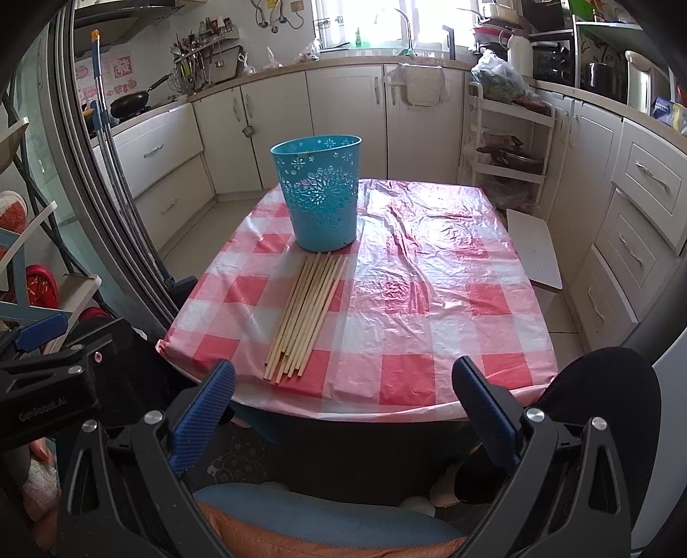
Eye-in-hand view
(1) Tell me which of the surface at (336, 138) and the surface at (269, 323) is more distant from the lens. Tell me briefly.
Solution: Probably the surface at (336, 138).
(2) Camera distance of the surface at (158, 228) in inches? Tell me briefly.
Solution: 43.3 inches, roughly.
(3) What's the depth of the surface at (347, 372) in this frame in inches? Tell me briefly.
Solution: Depth: 10.1 inches.
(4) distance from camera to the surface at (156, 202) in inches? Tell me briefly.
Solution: Approximately 41.3 inches.
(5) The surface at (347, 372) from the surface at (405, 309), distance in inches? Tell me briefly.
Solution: Around 4.2 inches, point to point.
